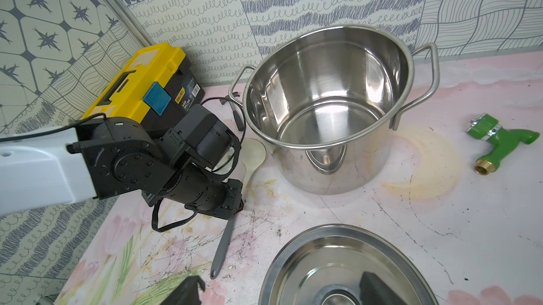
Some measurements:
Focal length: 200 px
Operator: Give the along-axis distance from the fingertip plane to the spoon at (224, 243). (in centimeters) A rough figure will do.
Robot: 24 centimeters
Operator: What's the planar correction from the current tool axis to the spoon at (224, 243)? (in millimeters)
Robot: 113 millimeters to the left / 221 millimeters down
